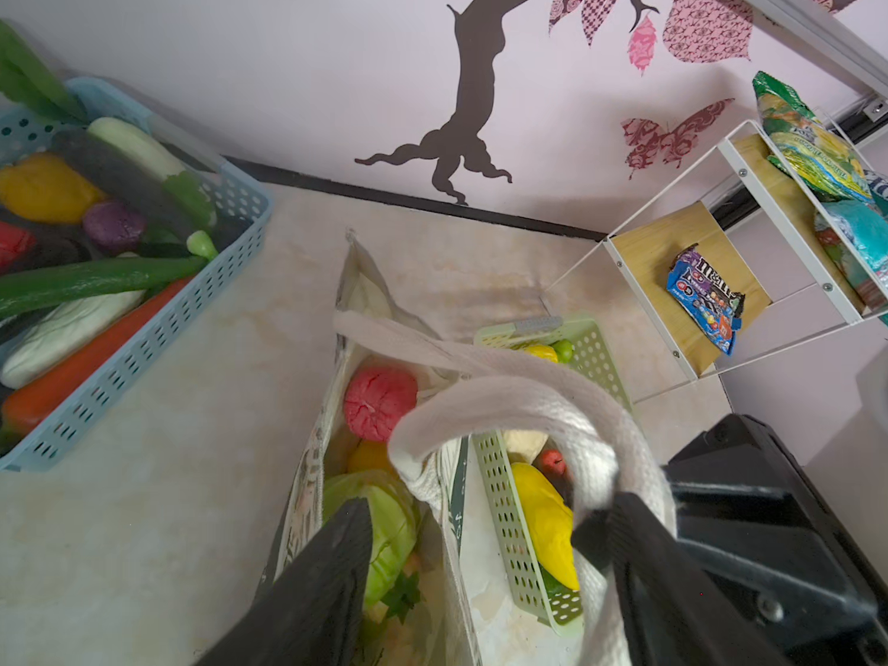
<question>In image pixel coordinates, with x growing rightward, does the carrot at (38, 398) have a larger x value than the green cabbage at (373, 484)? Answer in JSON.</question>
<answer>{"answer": "no"}</answer>
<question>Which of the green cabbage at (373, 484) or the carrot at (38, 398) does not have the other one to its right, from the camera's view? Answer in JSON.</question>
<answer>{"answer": "the green cabbage"}</answer>
